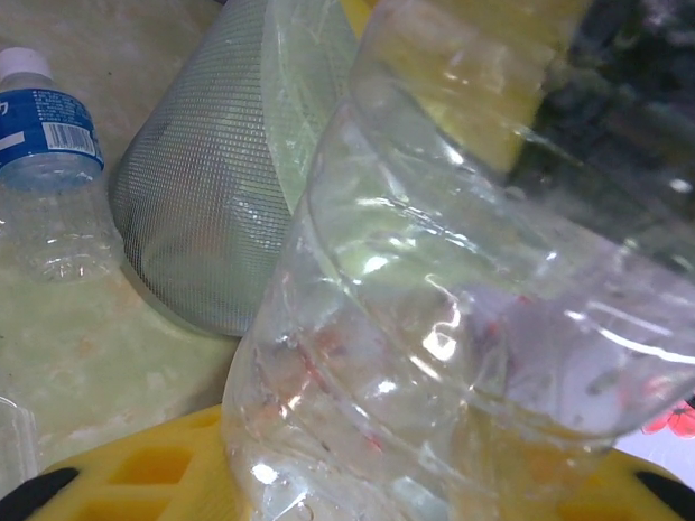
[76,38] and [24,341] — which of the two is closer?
[24,341]

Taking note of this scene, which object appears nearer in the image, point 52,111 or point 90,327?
point 52,111

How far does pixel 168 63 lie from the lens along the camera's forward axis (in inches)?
17.74

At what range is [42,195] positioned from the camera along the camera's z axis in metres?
0.30

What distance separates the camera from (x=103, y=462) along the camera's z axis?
0.216 feet

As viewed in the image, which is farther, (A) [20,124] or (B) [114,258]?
(B) [114,258]

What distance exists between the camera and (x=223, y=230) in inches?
10.16

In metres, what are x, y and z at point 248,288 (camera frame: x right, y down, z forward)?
(-0.063, 0.018, 0.282)

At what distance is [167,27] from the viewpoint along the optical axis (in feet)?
1.53

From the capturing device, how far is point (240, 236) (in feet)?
0.83

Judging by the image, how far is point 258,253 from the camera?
0.25 meters

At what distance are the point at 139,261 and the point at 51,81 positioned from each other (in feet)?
0.45

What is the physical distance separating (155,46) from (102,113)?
0.380 feet

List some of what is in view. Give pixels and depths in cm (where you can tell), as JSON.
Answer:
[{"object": "bin", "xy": [201, 214], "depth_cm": 26.7}, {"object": "clear bottle", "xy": [436, 328]}]

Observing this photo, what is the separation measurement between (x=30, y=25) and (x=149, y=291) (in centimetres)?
24.1

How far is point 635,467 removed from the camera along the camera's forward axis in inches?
2.52

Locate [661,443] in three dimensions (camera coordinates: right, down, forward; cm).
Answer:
(45.2, 26.3, 62.9)

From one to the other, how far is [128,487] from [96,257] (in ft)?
1.04
